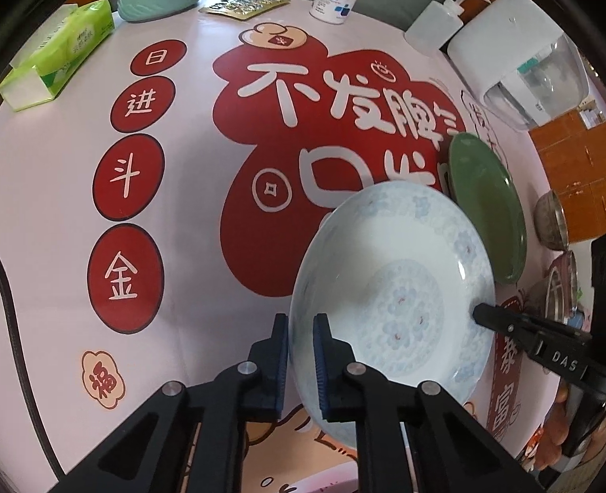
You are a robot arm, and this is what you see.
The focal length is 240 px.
[request] the green plate @ (x=487, y=205) or the spot at pixel (x=225, y=456) nearer to camera
A) the spot at pixel (x=225, y=456)
B) the green plate @ (x=487, y=205)
[reply] A)
[request] What's the distance from my viewpoint to the spot at pixel (x=411, y=165)?
A) 19.4 cm
B) 30.0 cm
[reply] A)
[request] Tell me: the spot at pixel (x=304, y=459) or the spot at pixel (x=414, y=411), which is nearer the camera?
A) the spot at pixel (x=304, y=459)
B) the spot at pixel (x=414, y=411)
[reply] B)
[request] For the log: distance between the green plate @ (x=487, y=205) and the spot at pixel (x=318, y=341)?
A) 25.8 cm
B) 12.5 cm
C) 53.2 cm
[reply] A)
